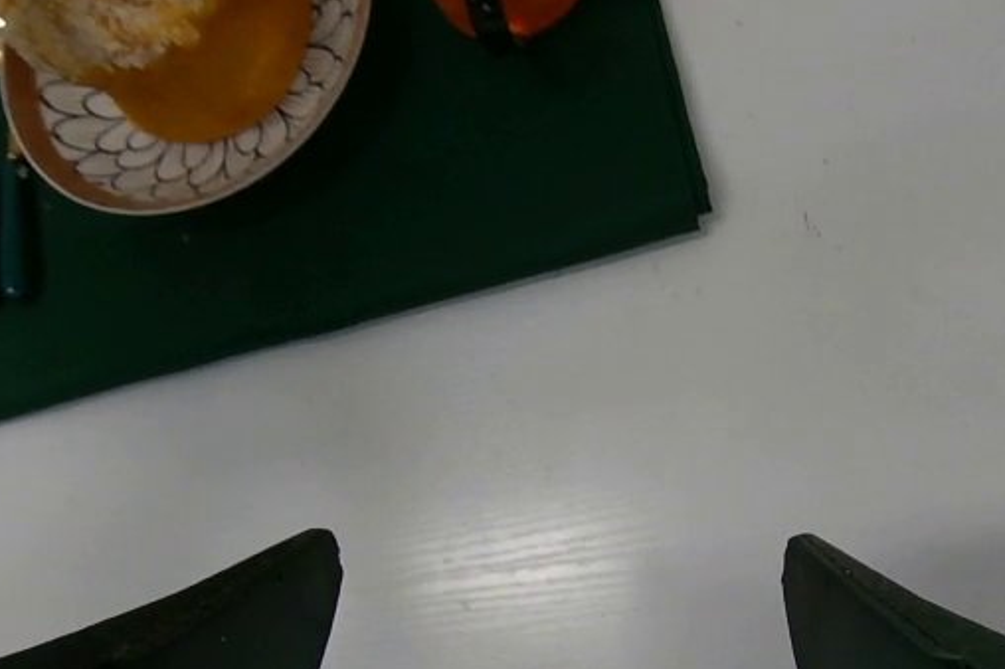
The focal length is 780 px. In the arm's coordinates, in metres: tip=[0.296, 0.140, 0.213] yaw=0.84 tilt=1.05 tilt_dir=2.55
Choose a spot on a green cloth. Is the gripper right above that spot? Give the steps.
Green cloth: pixel (465, 171)
Going straight down, the gripper lands at: (680, 568)
Offset right in the image ≈ -0.099 m
Offset up in the image ≈ 0.188 m
Image right, in the arm's axes = (cos(yaw), sin(yaw)) = (cos(0.84), sin(0.84)) = (0.667, 0.745)
Image up, in the arm's axes = (-sin(yaw), cos(yaw)) = (-0.745, 0.667)
Move = offset right × image right + offset up × image up = -0.099 × (0.667, 0.745) + 0.188 × (-0.745, 0.667) = (-0.206, 0.052) m
Target = tip + move = (0.296, 0.140) + (-0.206, 0.052) = (0.090, 0.192) m
Distance to move = √((-0.206)² + 0.052²) = 0.212 m
Lined up (within 0.02 m)? 0.212 ≥ 0.02, so no
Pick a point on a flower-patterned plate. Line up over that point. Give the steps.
Flower-patterned plate: pixel (84, 147)
Going straight down, the gripper lands at: (680, 568)
Offset right in the image ≈ -0.302 m
Offset up in the image ≈ 0.214 m
Image right, in the arm's axes = (cos(yaw), sin(yaw)) = (cos(0.84), sin(0.84)) = (0.667, 0.745)
Image up, in the arm's axes = (-sin(yaw), cos(yaw)) = (-0.745, 0.667)
Move = offset right × image right + offset up × image up = -0.302 × (0.667, 0.745) + 0.214 × (-0.745, 0.667) = (-0.361, -0.082) m
Target = tip + move = (0.296, 0.140) + (-0.361, -0.082) = (-0.065, 0.058) m
Distance to move = √((-0.361)² + (-0.082)²) = 0.370 m
Already lined up (within 0.02 m)? 0.370 ≥ 0.02, so no
